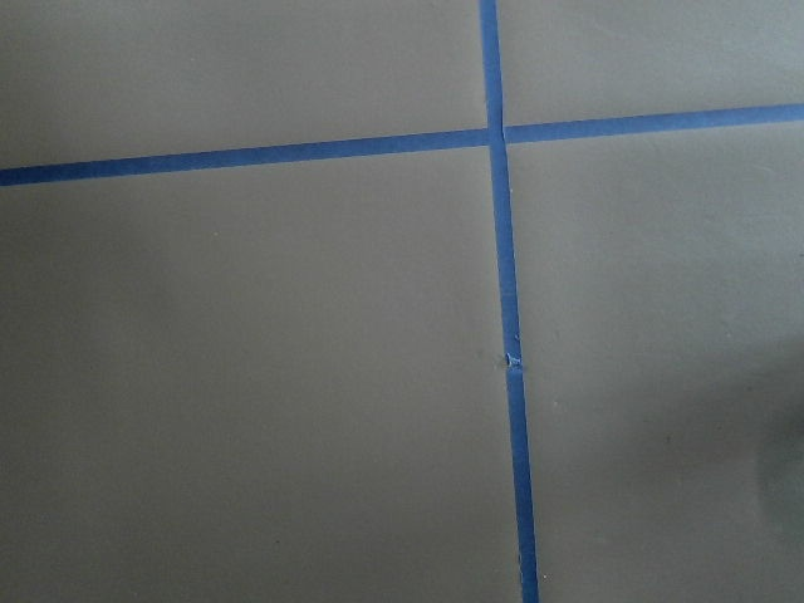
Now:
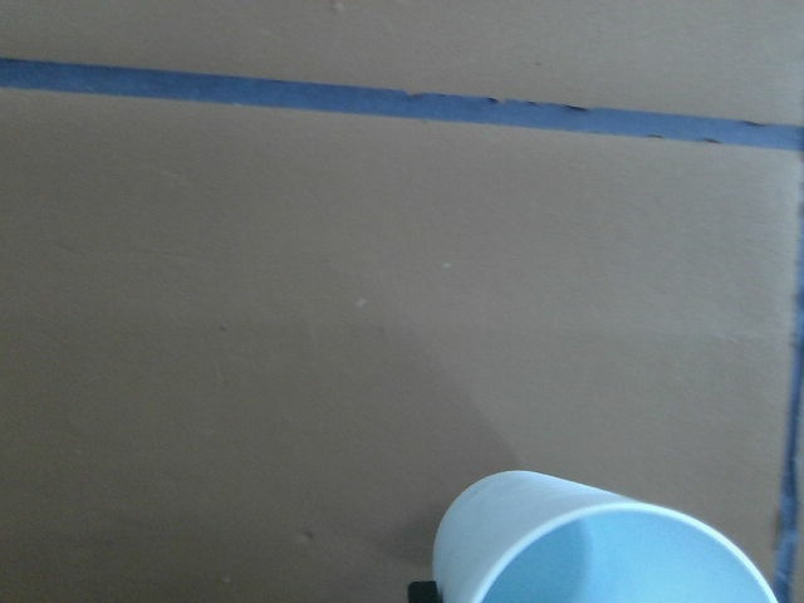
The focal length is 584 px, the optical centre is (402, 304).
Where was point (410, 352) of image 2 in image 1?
out of view
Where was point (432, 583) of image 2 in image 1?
out of view
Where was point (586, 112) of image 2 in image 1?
out of view
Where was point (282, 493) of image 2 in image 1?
out of view
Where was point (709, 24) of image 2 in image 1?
out of view
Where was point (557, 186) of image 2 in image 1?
out of view
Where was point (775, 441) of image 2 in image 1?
out of view
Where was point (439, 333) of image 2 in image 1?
out of view
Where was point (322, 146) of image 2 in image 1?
out of view
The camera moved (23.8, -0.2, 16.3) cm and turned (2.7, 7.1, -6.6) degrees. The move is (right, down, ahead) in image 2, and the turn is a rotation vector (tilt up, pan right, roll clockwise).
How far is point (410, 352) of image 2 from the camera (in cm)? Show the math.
Same point in image 1: out of view, so can't triangulate
Depth ~ 21.0 cm
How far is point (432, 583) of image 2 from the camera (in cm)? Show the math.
Same point in image 1: out of view, so can't triangulate
Depth ~ 20.0 cm
